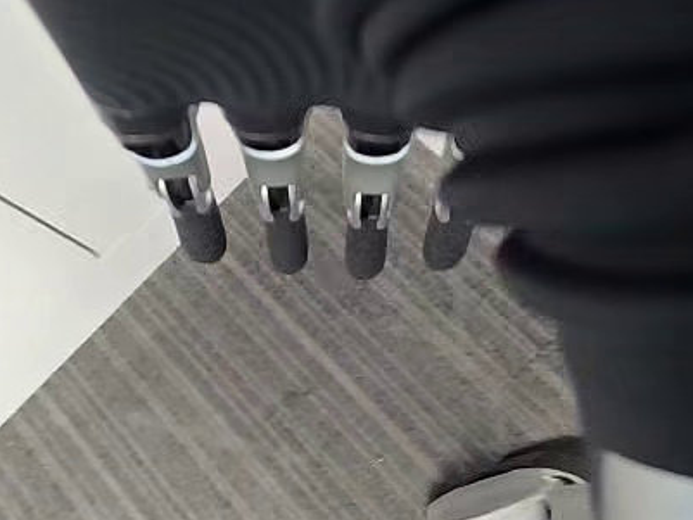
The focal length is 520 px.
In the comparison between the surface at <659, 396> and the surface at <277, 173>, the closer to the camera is the surface at <659, 396>.
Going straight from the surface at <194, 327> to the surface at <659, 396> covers 25.0 in.
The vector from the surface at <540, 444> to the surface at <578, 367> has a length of 21.1 in.
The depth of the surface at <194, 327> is 25.6 in.
